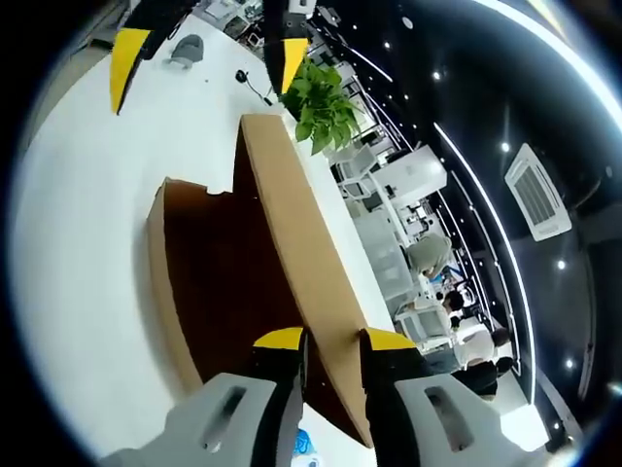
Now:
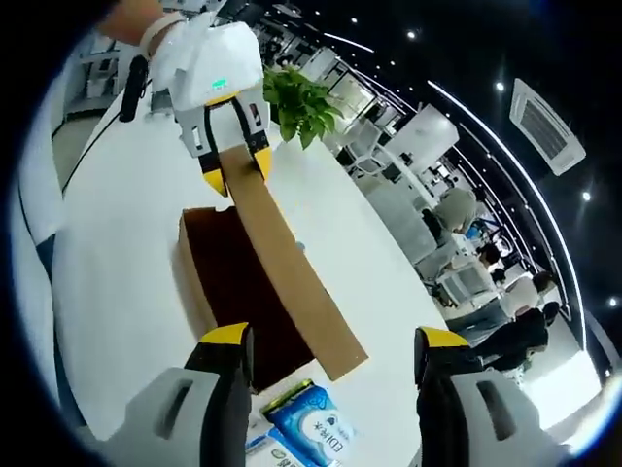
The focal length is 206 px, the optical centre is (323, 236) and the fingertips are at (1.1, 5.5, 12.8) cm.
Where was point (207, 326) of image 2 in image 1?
[163, 328]
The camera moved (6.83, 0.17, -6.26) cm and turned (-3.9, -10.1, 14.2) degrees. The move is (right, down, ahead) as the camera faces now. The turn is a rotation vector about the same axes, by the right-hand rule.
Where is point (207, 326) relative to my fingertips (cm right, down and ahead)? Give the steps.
Same point in image 1: (163, 328)
Lens distortion: too large to triangulate
Depth by eye: about 26.0 cm
Right of the camera: about -18.1 cm
Down from the camera: about 13.9 cm
Offset = (right, down, depth) - fingertips = (-18.1, 13.9, 26.0) - (1.1, 5.5, 12.8) = (-19.2, 8.4, 13.2) cm
Between the fingers? no
